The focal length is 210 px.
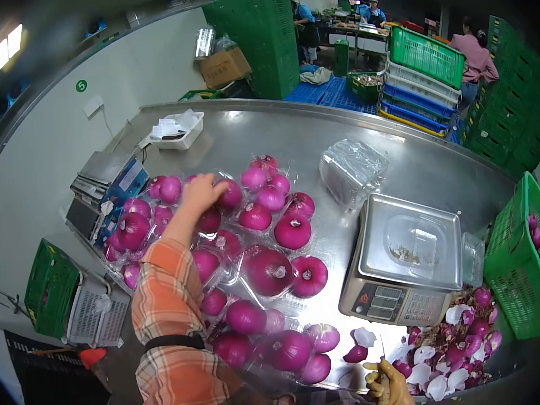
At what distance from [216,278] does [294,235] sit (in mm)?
220

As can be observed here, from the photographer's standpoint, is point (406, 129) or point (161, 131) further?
point (161, 131)

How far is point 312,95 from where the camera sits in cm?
227.8

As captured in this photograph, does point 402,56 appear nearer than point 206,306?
No

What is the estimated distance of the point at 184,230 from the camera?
34.1 cm

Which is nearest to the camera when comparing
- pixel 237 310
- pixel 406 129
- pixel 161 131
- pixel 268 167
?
pixel 237 310

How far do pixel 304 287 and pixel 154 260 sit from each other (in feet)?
1.13

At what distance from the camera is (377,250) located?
0.46m

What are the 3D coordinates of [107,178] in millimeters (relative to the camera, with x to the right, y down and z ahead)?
(-732, -112, 717)

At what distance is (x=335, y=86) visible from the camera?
2.33 meters

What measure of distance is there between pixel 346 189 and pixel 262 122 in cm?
61.2

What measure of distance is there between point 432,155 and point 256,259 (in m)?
0.92

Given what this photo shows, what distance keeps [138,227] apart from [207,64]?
6.500 feet

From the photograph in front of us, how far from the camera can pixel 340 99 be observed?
216.1cm

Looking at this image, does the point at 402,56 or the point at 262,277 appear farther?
the point at 402,56

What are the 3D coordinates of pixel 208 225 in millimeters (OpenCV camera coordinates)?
(-150, 57, 487)

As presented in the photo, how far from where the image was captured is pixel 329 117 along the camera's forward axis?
92.8 cm

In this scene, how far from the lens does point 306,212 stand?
1.931ft

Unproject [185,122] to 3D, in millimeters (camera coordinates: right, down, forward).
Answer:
(-466, -445, 1024)

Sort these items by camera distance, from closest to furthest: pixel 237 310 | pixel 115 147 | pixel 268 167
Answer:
pixel 237 310, pixel 268 167, pixel 115 147

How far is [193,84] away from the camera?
1.85 meters

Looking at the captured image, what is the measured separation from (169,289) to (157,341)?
0.08 metres

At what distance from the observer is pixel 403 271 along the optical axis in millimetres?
421
